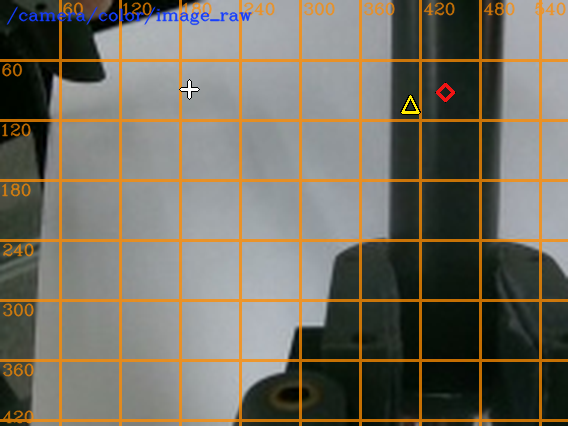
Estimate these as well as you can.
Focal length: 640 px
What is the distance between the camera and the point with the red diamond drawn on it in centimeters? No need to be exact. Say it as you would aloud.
eight centimetres
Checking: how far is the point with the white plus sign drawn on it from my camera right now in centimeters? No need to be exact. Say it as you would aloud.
forty-one centimetres
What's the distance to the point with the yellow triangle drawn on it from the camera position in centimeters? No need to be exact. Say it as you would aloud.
eight centimetres
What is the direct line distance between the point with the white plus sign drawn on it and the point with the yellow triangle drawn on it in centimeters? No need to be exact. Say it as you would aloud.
thirty-four centimetres
